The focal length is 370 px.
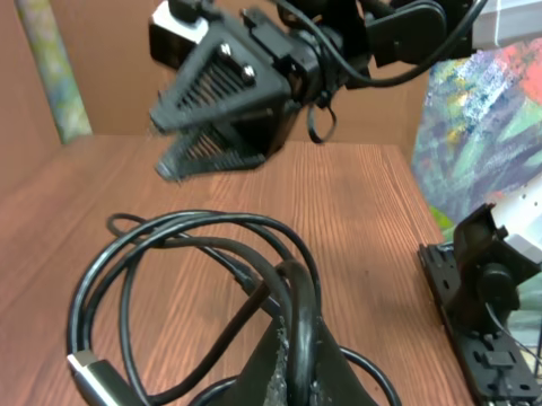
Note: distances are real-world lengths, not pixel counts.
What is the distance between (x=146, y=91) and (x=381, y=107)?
55.0cm

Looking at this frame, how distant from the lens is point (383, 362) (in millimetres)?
426

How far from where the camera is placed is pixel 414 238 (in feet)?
2.002

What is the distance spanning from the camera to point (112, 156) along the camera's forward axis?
853 mm

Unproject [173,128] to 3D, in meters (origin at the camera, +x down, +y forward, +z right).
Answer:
(-0.041, 0.207, -0.053)

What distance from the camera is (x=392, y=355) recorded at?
43.2 cm

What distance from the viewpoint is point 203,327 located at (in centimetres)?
47.4

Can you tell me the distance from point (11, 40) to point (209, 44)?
2.353 ft

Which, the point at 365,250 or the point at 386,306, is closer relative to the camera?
the point at 386,306

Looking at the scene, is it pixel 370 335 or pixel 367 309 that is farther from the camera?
pixel 367 309

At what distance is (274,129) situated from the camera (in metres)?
0.261

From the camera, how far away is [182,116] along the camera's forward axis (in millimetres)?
208

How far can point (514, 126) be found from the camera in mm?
851

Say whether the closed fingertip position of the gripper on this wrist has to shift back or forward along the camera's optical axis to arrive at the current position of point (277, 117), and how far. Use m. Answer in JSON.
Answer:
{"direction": "forward", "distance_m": 0.156}

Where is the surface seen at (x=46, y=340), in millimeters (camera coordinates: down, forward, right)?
(166, 465, -269)

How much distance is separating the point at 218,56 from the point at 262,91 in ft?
0.120

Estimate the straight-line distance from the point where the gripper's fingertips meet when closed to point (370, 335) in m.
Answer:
0.405

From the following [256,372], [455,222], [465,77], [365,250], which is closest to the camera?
[256,372]

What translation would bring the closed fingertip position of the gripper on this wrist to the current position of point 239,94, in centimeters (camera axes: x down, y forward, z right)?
(-9.7, 12.2, -2.5)

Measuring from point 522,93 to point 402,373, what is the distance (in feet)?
2.433

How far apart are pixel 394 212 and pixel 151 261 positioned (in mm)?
429

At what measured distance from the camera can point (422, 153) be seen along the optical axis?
92.9 centimetres

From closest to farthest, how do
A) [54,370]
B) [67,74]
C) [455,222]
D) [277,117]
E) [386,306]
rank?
[277,117] < [54,370] < [386,306] < [67,74] < [455,222]

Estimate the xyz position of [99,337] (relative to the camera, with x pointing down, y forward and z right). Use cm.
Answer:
(16.5, 46.6, -20.8)

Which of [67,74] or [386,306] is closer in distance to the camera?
[386,306]

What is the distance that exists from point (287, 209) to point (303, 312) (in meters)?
0.604

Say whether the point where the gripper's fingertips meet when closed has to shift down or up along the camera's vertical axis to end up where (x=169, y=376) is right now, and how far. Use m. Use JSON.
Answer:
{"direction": "down", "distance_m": 0.161}
